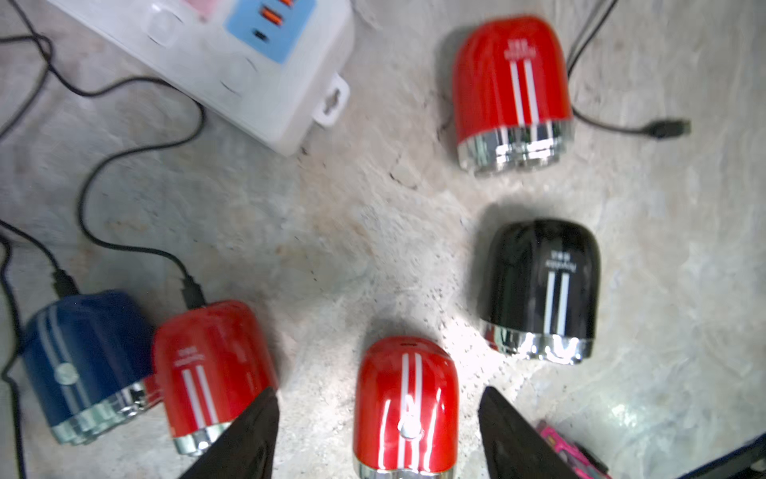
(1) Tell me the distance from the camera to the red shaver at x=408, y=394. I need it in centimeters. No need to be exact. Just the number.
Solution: 13
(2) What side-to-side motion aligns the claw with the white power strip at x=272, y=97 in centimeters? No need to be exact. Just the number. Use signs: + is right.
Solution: -5
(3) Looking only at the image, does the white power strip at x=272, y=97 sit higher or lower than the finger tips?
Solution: higher
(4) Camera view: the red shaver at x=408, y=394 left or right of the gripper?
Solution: right
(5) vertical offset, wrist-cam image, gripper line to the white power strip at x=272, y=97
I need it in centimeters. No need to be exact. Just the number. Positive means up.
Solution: 9
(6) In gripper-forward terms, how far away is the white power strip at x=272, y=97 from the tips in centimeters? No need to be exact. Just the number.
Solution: 9
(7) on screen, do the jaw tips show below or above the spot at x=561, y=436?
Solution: above
